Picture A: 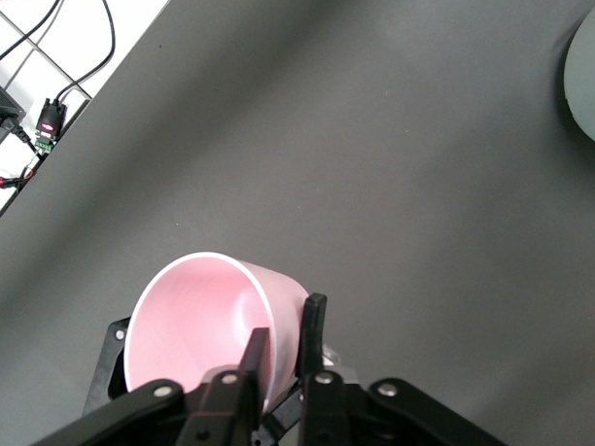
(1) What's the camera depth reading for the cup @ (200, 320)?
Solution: 20.5 centimeters
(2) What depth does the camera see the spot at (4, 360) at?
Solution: 74.1 centimeters
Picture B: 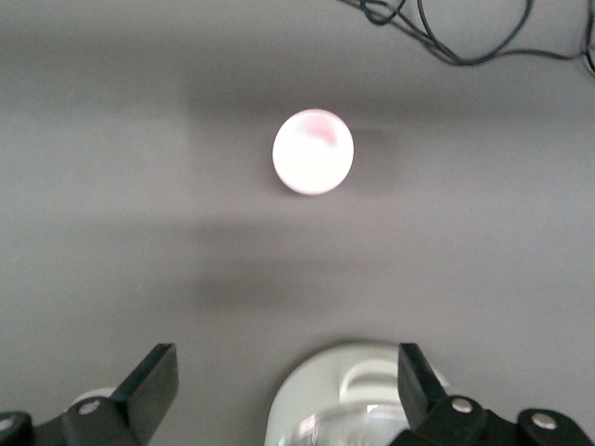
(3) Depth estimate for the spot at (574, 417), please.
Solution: 48.5 centimeters
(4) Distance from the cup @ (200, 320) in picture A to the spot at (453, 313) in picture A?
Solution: 52.4 centimeters
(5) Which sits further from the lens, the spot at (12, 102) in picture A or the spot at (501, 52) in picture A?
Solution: the spot at (12, 102) in picture A
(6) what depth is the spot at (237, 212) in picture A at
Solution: 63.3 centimeters
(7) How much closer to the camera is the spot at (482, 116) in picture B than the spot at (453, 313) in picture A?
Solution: 18.8 centimeters
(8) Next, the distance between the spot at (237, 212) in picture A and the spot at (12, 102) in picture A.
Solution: 42.1 centimeters
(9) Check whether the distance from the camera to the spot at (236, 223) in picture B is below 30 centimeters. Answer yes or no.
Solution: no
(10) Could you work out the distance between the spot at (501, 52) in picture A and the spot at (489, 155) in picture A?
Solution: 15.0 centimeters
